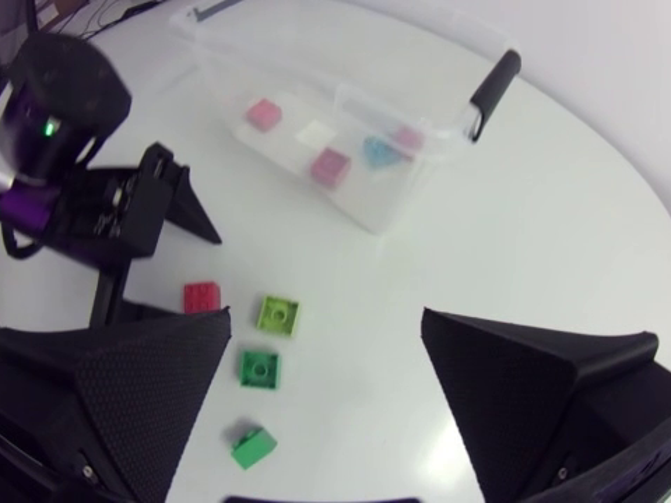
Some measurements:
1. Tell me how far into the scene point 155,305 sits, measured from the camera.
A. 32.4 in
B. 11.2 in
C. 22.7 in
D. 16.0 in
B.
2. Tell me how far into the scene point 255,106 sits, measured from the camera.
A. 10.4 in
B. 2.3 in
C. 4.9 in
A.
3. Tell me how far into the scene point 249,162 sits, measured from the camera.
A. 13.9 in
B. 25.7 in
A.
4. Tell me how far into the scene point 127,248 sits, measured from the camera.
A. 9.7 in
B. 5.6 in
B.
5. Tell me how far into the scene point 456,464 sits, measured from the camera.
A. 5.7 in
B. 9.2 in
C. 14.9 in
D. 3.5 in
B.
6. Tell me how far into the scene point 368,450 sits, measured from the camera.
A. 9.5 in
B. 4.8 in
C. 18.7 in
A.
